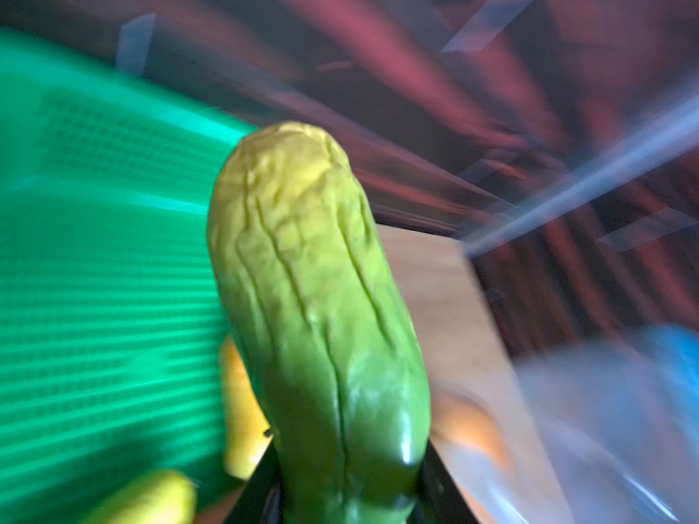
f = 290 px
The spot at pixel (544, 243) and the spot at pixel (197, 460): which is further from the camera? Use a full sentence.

Of the two, the spot at pixel (544, 243) and the spot at pixel (197, 460), the farther is the spot at pixel (544, 243).

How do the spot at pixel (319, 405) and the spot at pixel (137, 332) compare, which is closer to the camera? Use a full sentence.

Of the spot at pixel (319, 405) and the spot at pixel (137, 332), the camera is closer to the spot at pixel (319, 405).

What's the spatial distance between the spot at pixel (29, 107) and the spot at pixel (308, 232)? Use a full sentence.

A string stretched from the spot at pixel (29, 107) to the spot at pixel (308, 232) would measure 25.8 cm.

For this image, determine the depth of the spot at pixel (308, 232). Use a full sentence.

The camera sees the spot at pixel (308, 232) at a depth of 7.0 cm.

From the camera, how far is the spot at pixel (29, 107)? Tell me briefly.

The spot at pixel (29, 107) sits 19.5 cm from the camera.

